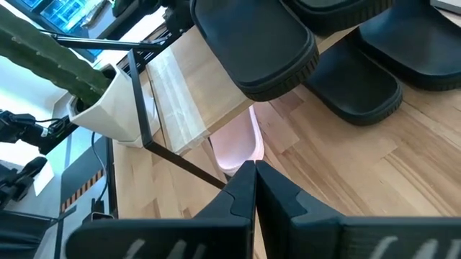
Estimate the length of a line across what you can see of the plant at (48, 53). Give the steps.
True span ≈ 6.1 cm
Edges: (36, 73), (56, 42)
Span in pixels = sqrt((56 - 36)^2 + (73 - 42)^2) = 37 px
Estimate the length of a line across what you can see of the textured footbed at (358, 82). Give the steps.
True span ≈ 8.3 cm
Edges: (334, 112), (374, 63)
Span in pixels = sqrt((374 - 334)^2 + (112 - 63)^2) = 63 px
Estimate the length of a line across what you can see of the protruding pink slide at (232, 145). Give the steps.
True span ≈ 8.3 cm
Edges: (215, 155), (259, 131)
Span in pixels = sqrt((259 - 215)^2 + (155 - 131)^2) = 50 px
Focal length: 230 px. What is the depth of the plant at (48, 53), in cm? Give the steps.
Distance = focal length * true span / span in pixels = 230 * 6.1 / 37 = 37.9 cm
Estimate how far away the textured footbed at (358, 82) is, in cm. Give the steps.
Distance = focal length * true span / span in pixels = 230 * 8.3 / 63 = 30.3 cm
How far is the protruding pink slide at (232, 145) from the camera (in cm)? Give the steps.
Distance = focal length * true span / span in pixels = 230 * 8.3 / 50 = 38.2 cm
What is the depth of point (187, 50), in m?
0.327
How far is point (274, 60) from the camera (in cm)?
20.3
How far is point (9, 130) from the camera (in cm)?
65.7
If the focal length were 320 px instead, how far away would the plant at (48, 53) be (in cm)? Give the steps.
Distance = focal length * true span / span in pixels = 320 * 6.1 / 37 = 52.8 cm
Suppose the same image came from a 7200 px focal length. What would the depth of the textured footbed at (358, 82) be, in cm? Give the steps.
Distance = focal length * true span / span in pixels = 7200 * 8.3 / 63 = 948.6 cm
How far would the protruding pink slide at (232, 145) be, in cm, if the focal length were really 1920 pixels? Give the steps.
Distance = focal length * true span / span in pixels = 1920 * 8.3 / 50 = 318.7 cm
